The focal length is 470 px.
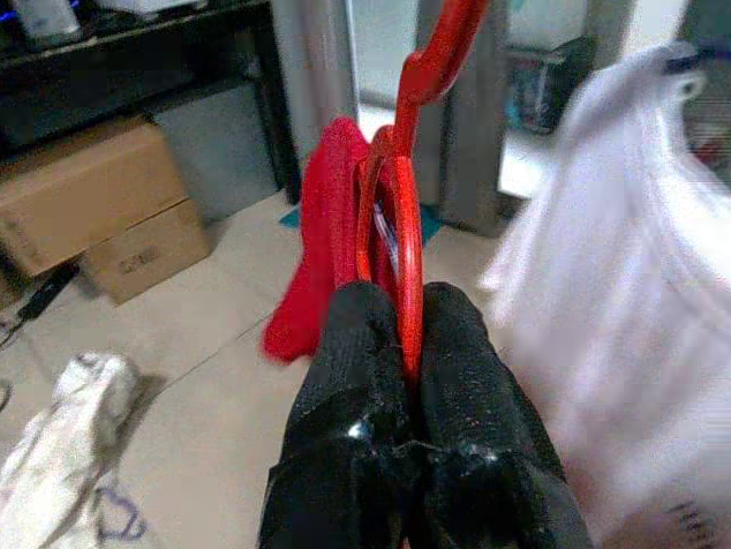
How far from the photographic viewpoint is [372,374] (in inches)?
2.52

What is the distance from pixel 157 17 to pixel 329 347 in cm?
130.1

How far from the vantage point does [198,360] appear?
1.124 meters

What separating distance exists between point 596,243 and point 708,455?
12.3cm

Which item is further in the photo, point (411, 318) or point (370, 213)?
point (370, 213)

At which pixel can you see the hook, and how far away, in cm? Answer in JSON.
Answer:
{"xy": [442, 50], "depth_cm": 6.4}

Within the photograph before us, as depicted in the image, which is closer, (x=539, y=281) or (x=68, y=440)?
(x=539, y=281)

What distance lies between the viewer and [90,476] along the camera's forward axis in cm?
89.7

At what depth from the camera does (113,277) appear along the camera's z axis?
50.26 inches

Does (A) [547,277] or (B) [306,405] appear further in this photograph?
(A) [547,277]

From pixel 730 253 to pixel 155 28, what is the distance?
1249mm

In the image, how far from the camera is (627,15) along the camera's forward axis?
2.016ft

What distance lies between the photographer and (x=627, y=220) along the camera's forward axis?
0.242 m

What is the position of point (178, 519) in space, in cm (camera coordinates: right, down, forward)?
(-33.8, 44.2, 84.3)

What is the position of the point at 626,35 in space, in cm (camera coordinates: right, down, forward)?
(35.2, -32.2, 62.0)

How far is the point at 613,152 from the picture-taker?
25.7 cm

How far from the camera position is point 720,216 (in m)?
0.191

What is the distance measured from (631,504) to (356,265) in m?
0.226
